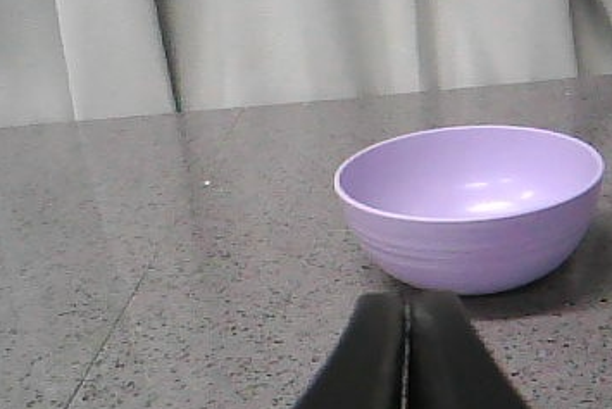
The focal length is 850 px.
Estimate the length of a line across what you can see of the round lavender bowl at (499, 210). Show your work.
True span ≈ 11.5 cm
Edge pixels: (343, 210), (593, 210)
Span in pixels = 593 − 343 = 250 px
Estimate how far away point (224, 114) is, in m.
0.775
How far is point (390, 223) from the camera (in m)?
0.380
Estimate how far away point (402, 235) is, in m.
0.380
